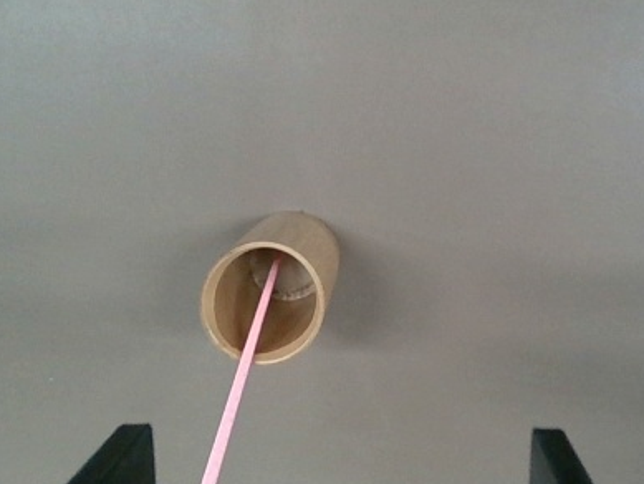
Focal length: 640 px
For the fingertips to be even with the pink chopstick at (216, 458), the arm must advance nineteen centimetres.
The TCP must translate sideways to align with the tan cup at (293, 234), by six centimetres left.
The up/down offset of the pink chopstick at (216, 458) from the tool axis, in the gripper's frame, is ten centimetres down.
